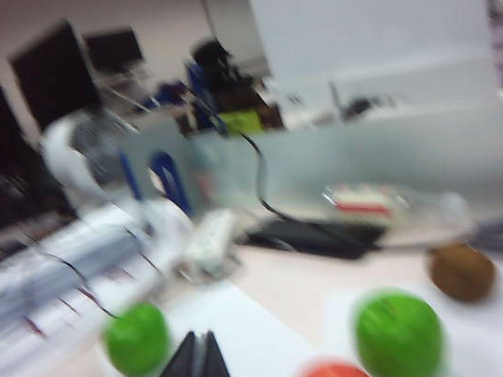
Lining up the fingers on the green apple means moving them 112 millimetres left and 338 millimetres down.
